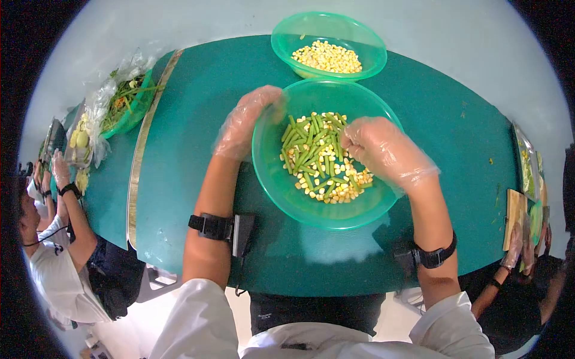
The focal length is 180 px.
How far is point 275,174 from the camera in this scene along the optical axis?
0.306 meters

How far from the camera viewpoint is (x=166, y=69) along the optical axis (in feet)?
1.129

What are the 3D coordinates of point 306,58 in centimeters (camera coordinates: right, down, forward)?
(1.9, -29.5, 33.4)

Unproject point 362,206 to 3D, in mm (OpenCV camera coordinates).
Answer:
(113, 29, 307)

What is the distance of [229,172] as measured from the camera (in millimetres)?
261

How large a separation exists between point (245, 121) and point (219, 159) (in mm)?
69

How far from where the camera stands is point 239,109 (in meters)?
0.234

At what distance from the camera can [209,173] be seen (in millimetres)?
255

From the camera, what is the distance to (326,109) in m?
0.324

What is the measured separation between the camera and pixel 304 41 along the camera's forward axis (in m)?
0.341

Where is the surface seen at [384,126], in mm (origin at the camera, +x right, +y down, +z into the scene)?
(111, -81, 207)

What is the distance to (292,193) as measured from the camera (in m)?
0.305

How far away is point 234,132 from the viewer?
243mm
